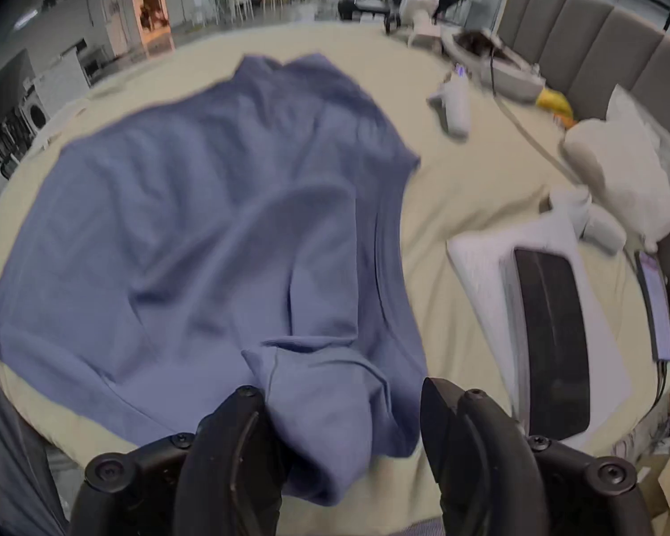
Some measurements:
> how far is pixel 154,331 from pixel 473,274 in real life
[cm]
23.7 centimeters
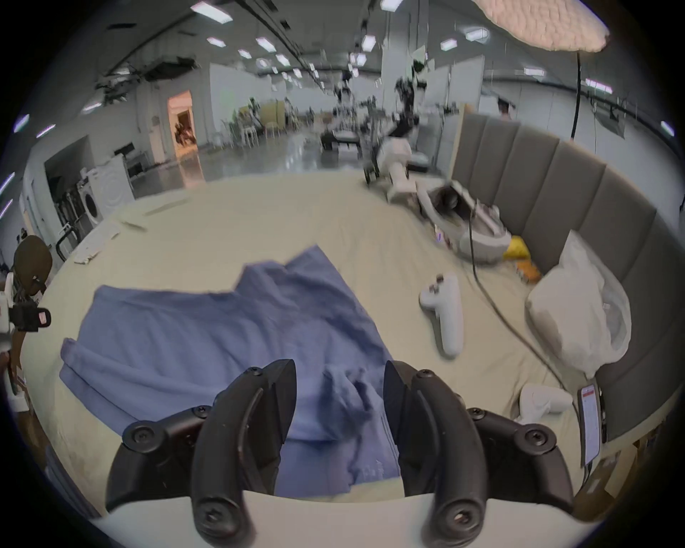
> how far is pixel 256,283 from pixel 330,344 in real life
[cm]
12.5 centimeters
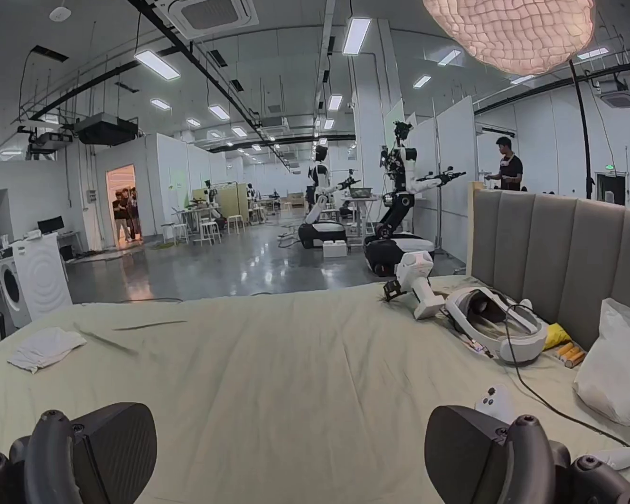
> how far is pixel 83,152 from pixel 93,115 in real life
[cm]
112.0 centimeters
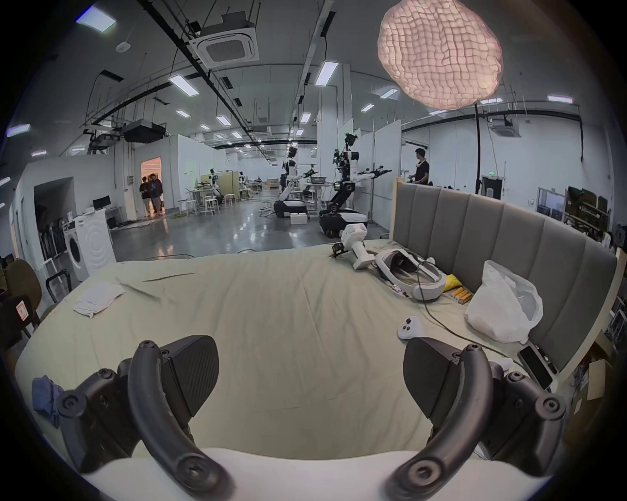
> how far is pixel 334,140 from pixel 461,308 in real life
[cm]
592.4 centimeters
